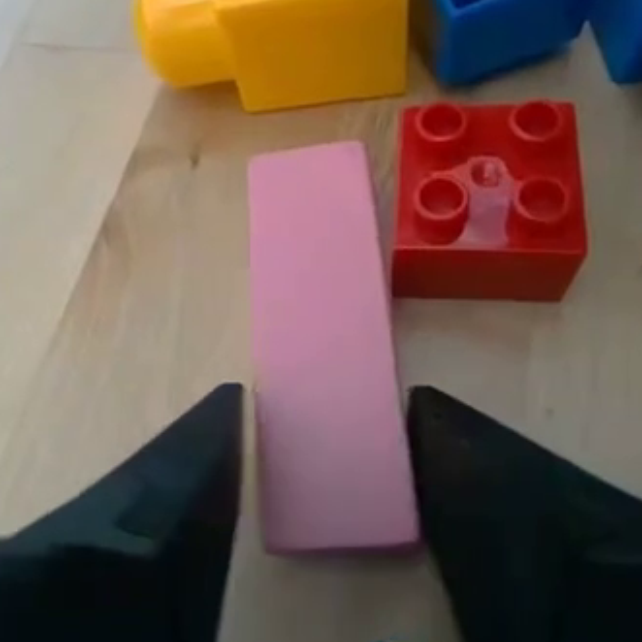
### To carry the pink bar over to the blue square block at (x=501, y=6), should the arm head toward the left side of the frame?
no

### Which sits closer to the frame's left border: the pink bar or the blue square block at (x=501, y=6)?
the pink bar

